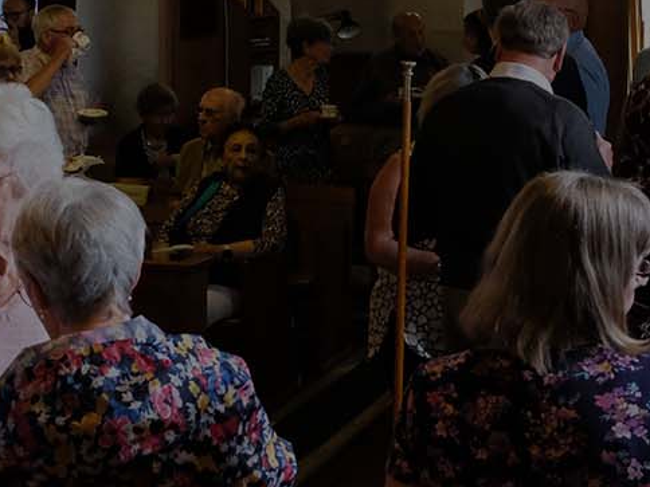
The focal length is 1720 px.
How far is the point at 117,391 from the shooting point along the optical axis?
2.26 metres

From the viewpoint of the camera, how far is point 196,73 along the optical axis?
39.8ft

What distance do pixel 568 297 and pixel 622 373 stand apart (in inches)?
4.8

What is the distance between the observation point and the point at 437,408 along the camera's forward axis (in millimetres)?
2281

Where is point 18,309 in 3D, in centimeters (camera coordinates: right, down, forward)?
(-54, 12, 307)

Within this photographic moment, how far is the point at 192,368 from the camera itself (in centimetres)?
232

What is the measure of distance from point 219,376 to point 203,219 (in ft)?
13.5

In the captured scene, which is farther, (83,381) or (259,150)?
(259,150)

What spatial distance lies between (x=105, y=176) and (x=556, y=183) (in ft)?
19.3

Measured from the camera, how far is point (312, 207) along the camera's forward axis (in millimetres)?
7485

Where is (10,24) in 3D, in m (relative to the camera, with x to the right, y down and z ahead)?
(-1.90, -1.32, 10.54)

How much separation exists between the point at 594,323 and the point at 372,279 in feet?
18.5

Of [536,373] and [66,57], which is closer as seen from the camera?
[536,373]

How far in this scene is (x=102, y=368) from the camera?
2264mm

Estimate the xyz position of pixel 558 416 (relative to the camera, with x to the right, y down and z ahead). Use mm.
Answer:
(300, 223, 2210)

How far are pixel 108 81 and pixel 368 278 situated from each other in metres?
3.36

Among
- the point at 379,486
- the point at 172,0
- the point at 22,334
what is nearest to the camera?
the point at 22,334

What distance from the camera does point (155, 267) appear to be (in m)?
5.97

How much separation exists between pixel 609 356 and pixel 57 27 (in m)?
5.24

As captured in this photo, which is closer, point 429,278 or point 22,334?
point 22,334

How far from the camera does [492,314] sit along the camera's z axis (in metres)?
2.26

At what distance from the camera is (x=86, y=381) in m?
2.25

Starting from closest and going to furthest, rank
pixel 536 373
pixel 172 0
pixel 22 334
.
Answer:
pixel 536 373 < pixel 22 334 < pixel 172 0
